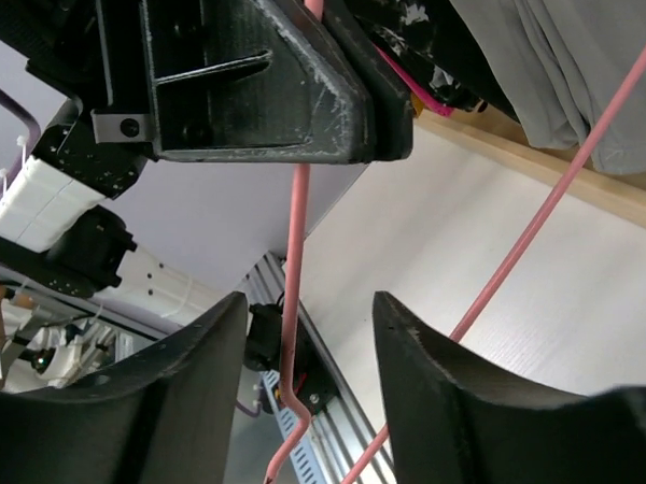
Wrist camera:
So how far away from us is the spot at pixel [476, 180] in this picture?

Close to 627 millimetres.

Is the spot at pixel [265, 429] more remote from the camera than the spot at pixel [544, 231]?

Yep.

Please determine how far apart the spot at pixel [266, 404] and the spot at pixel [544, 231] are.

Just about 495 millimetres.

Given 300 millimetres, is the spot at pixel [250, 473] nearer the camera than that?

Nope.

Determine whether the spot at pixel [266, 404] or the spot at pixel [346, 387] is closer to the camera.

Closer: the spot at pixel [346, 387]

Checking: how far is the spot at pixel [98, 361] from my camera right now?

Close to 1323 millimetres.

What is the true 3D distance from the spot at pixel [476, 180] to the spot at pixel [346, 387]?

Best guess: 359 millimetres.

